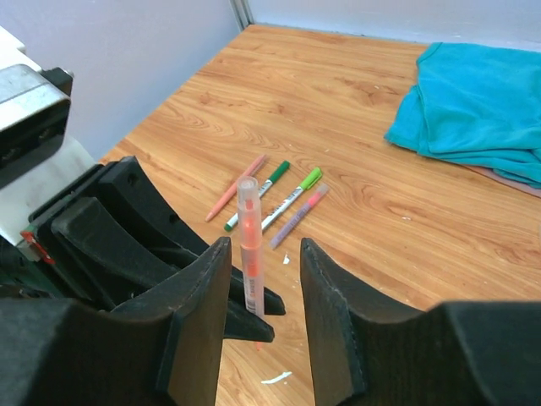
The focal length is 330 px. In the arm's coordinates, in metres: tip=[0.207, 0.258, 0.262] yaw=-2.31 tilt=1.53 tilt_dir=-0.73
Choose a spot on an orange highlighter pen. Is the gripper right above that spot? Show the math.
Orange highlighter pen: pixel (248, 209)
Spot straight below the gripper: (253, 244)
Error right in the picture ~ 0.005 m
Error up in the picture ~ 0.002 m
Picture right, in the arm's axes = (cos(yaw), sin(yaw)) = (cos(-2.31), sin(-2.31)) = (-0.674, -0.739)
Picture up, in the arm's axes = (-sin(yaw), cos(yaw)) = (0.739, -0.674)
Move = error right * picture right + error up * picture up = 0.005 * (-0.674, -0.739) + 0.002 * (0.739, -0.674) = (-0.002, -0.005) m
Target = tip + move = (0.207, 0.258) + (-0.002, -0.005) = (0.205, 0.253) m
Distance to move = sqrt((-0.002)**2 + (-0.005)**2) = 0.005 m
Lined up (within 0.02 m)? 0.005 < 0.02, so yes
